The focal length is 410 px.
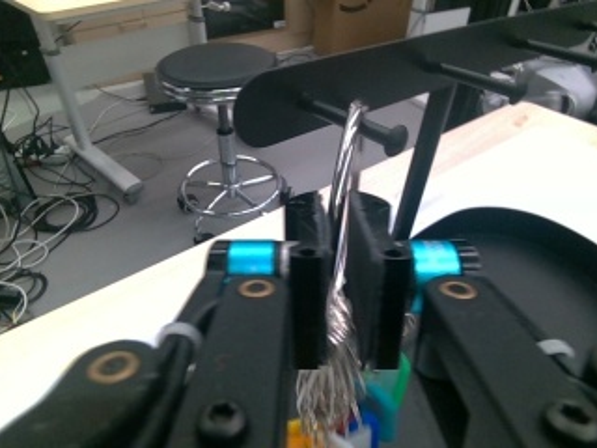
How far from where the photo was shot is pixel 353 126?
103mm

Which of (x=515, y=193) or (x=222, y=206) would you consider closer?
(x=515, y=193)

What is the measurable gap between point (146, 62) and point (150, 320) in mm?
1547

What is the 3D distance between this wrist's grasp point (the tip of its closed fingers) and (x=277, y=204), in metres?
1.268

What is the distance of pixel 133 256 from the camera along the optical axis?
121.4cm

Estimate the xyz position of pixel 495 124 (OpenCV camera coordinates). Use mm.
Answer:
(271, -138, 555)

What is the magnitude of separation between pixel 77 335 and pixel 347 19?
2373 mm

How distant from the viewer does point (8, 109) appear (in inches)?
75.46

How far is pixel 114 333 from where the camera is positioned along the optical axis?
0.285 metres

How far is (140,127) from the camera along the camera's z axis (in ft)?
5.942

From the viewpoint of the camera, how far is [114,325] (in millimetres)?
293

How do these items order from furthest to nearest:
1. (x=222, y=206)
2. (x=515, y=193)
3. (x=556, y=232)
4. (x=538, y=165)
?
(x=222, y=206) → (x=538, y=165) → (x=515, y=193) → (x=556, y=232)

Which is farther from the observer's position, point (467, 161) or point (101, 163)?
point (101, 163)

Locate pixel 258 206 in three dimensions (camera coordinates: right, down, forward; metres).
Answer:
(-0.132, -0.059, 1.340)

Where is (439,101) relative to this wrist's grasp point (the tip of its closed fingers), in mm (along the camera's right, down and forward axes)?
(61, -69, 90)

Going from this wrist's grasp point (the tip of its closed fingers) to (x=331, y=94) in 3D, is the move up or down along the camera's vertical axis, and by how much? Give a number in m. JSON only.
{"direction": "up", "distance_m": 0.053}

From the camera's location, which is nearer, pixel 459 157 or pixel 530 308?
pixel 530 308

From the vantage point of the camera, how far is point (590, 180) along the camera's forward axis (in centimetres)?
43.4

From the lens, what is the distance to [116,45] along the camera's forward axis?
1.479 m

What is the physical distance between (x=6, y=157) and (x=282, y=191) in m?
0.870

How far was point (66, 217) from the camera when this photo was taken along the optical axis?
4.364 ft

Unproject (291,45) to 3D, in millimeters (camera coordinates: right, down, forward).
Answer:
(-42, -1154, 2617)

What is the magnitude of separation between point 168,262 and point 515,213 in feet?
0.985

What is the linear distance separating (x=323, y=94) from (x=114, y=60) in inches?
64.23

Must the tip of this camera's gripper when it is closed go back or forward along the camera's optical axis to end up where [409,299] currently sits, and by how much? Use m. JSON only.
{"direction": "back", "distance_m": 0.031}

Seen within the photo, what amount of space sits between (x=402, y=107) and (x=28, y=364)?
80.50 inches

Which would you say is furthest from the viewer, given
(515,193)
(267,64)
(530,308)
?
(267,64)
